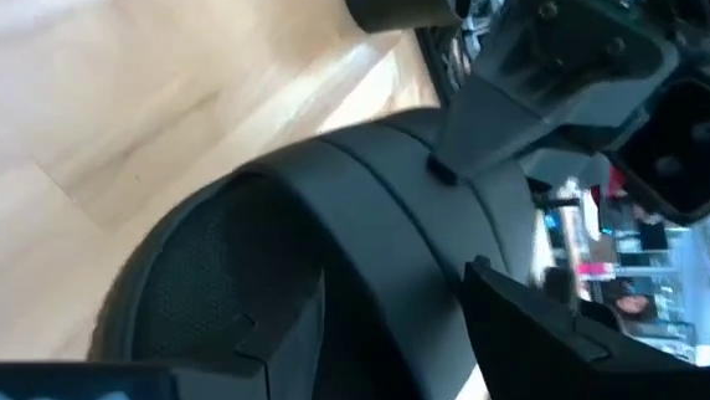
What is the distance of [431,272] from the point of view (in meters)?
0.112

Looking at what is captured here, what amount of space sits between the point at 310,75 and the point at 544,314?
11.20 inches

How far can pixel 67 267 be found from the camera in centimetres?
16.9

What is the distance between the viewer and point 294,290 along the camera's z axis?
0.084 m

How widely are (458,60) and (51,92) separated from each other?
50.3 centimetres

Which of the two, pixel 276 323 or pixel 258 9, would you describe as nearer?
pixel 276 323

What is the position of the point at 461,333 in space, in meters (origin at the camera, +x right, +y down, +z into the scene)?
(0.031, 0.038, 0.114)

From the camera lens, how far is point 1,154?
0.151 meters

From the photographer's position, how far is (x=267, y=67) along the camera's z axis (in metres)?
0.278

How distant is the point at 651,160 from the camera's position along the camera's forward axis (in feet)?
0.596

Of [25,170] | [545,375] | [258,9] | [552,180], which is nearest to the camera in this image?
[545,375]

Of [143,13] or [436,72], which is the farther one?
[436,72]

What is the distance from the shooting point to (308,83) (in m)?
0.317

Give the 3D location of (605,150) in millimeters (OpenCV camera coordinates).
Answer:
(116, -23, 186)

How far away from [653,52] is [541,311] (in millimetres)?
112

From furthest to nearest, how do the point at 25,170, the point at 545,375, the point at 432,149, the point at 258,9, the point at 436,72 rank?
the point at 436,72, the point at 258,9, the point at 25,170, the point at 432,149, the point at 545,375

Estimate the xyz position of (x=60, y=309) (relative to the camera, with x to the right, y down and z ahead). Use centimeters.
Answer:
(-12.5, 4.6, 16.6)

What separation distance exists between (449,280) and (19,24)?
0.190 metres

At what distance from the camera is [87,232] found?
176mm

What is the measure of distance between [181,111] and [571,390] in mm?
219

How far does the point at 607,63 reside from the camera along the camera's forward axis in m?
0.136

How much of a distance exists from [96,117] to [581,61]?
20.1 cm

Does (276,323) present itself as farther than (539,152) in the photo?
No
